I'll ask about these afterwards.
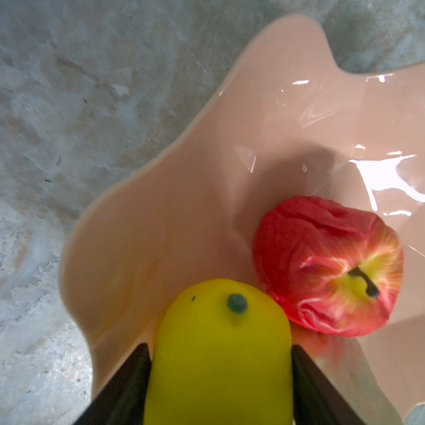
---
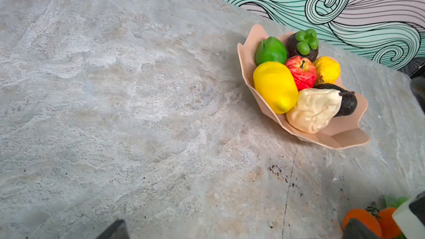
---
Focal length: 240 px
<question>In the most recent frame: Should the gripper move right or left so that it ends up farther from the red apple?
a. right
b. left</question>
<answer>b</answer>
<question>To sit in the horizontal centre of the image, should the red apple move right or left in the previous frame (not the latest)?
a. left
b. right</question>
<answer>a</answer>
